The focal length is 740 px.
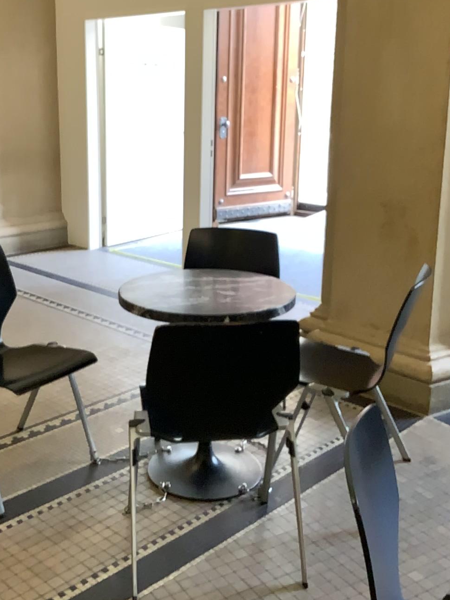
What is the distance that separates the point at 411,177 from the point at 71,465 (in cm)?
193

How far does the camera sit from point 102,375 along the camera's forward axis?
149 inches

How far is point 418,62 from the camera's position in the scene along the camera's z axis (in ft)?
10.6

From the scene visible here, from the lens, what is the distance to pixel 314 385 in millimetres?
2783

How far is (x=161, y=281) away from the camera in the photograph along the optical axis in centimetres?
285

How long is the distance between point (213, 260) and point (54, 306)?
185 centimetres

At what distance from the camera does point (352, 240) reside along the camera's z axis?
12.0 feet

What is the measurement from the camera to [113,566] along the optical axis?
2.31m

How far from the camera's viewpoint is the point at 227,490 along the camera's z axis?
9.03 feet

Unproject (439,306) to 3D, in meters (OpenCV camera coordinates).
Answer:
(1.00, 0.03, 3.53)

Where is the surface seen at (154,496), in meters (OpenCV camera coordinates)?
(-0.25, 0.70, 2.70)

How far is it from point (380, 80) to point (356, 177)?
469mm

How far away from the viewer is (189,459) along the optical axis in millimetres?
2811

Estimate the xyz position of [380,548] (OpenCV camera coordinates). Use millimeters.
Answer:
(322, 516, 1609)

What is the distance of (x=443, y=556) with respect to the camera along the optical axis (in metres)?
2.42

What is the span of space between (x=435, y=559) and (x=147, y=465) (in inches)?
40.8
